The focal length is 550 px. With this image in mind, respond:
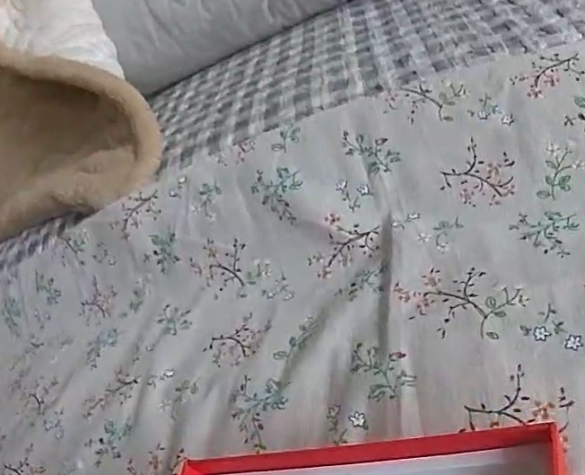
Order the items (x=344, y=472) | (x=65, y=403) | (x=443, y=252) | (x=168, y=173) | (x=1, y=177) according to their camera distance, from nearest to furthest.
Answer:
(x=344, y=472) → (x=443, y=252) → (x=65, y=403) → (x=168, y=173) → (x=1, y=177)

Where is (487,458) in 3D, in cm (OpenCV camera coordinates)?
(7.8, 8.1, 19.2)

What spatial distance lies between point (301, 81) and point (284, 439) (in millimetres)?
363

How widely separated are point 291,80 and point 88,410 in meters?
0.372

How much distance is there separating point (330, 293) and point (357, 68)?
0.240m

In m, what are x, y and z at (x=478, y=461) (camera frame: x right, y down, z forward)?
(0.074, 0.082, 0.193)

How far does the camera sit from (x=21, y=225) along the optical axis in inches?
27.13

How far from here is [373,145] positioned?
0.429m

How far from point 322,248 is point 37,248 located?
39.0 cm

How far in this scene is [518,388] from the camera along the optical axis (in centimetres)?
25.0

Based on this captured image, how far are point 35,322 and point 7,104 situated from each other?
1.488 ft

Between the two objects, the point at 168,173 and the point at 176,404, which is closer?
the point at 176,404

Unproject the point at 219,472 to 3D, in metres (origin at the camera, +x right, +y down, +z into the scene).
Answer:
(-0.036, 0.117, 0.256)

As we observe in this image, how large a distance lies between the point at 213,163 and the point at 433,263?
23.5 cm

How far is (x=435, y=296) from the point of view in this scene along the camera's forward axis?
32.2cm

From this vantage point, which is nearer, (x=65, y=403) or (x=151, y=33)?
(x=65, y=403)

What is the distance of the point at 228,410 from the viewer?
33.8cm

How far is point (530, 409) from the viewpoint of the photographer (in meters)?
0.239

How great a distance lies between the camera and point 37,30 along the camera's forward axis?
674 mm

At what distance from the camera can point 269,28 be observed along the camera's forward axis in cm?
70.7

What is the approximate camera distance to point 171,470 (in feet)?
1.071

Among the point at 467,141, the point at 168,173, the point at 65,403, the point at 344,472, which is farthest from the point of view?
the point at 168,173

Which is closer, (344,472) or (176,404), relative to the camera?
(344,472)
